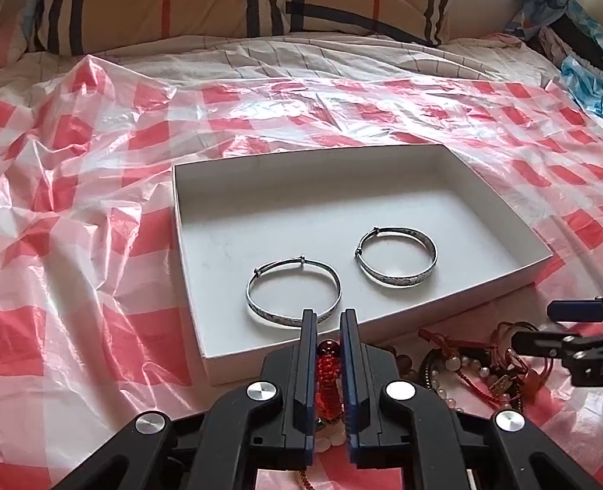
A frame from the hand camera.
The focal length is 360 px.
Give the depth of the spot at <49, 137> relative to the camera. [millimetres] Measured from the camera, the spot at <49, 137> is 356 millimetres away.
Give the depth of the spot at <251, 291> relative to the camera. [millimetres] Measured from the camera, the spot at <251, 291> is 249 millimetres away.
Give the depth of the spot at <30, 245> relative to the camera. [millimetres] Measured from the camera, the spot at <30, 245> is 234 millimetres away.
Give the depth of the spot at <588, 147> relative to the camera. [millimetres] Measured from the camera, the spot at <588, 147> is 529 millimetres away.
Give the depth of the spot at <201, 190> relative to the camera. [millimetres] Measured from the camera, the spot at <201, 190> is 307 millimetres away.
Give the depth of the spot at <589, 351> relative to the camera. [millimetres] Measured from the camera, the spot at <589, 351> is 143 millimetres away.
